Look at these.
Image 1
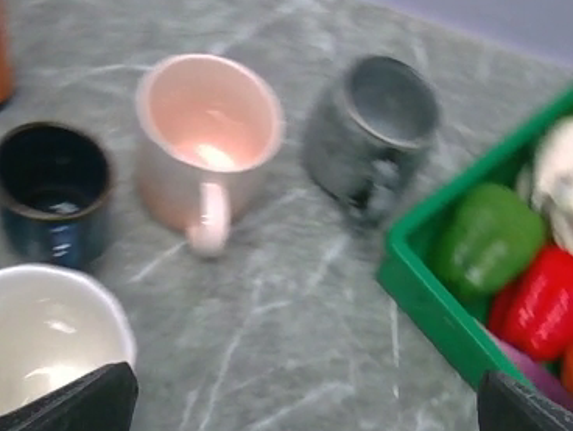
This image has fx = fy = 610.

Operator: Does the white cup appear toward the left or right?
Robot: Left
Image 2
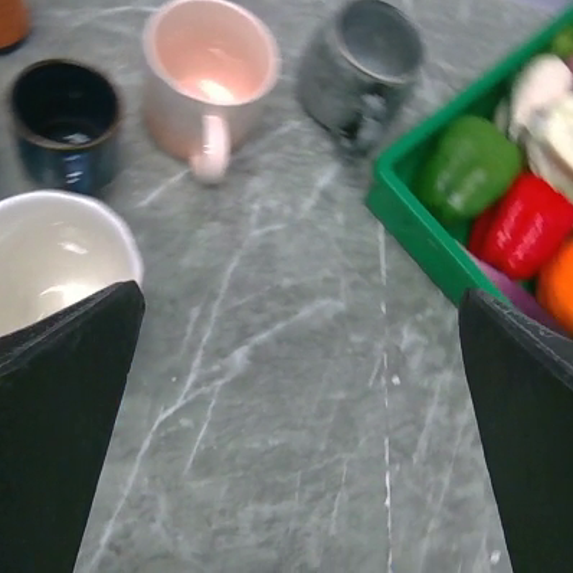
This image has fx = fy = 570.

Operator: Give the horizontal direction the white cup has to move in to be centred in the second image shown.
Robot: Right
